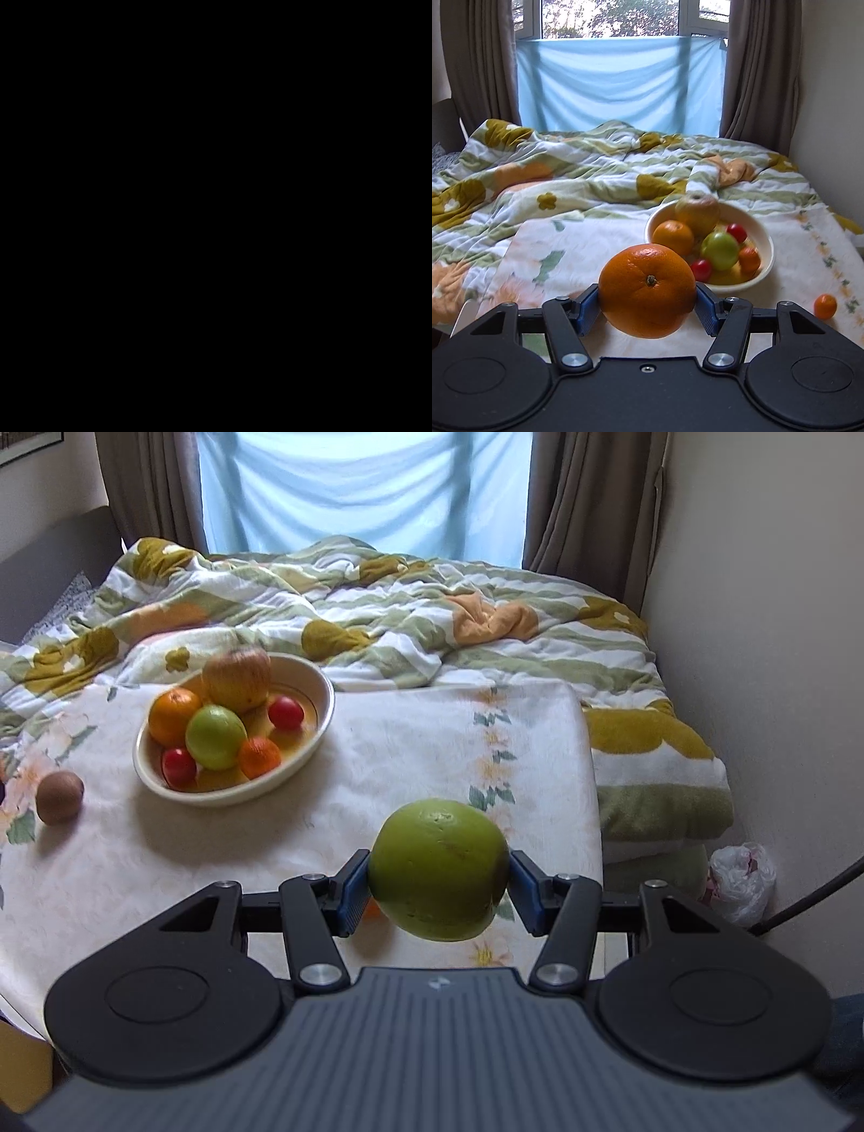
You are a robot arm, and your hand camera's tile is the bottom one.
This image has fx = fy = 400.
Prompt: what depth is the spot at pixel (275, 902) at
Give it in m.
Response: 0.088

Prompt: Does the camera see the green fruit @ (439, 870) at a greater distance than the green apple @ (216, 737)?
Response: nope

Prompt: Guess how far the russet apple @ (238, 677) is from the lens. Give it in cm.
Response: 32.5

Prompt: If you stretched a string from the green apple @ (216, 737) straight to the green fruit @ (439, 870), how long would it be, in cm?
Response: 25.1

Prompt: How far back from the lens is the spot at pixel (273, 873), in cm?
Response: 25.8

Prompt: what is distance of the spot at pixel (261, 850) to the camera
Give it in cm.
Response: 27.0

